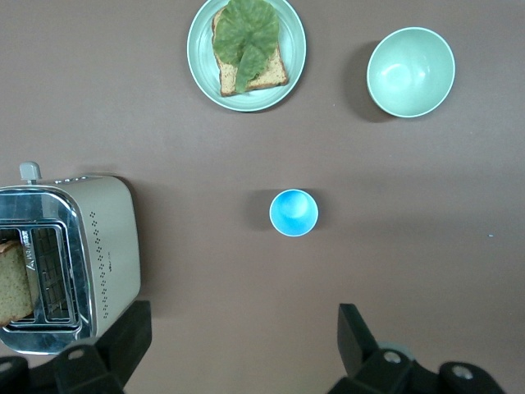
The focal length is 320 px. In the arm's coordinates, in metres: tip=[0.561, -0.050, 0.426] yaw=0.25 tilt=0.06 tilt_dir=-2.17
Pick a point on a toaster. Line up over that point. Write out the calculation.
Toaster: at (98, 247)
Spot straight below the gripper: (269, 207)
Error right in the image ≈ -0.250 m
Error up in the image ≈ -0.039 m
Image right, in the arm's axes = (cos(yaw), sin(yaw)) = (cos(0.25), sin(0.25)) = (0.969, 0.247)
Image up, in the arm's axes = (-sin(yaw), cos(yaw)) = (-0.247, 0.969)
Move = error right × image right + error up × image up = -0.250 × (0.969, 0.247) + (-0.039) × (-0.247, 0.969) = (-0.233, -0.100) m
Goal = tip + move = (0.561, -0.050) + (-0.233, -0.100) = (0.328, -0.150) m
Length of the move = √((-0.233)² + (-0.100)²) = 0.254 m
Lined up before moving (within 0.02 m)? 0.254 ≥ 0.02, so no
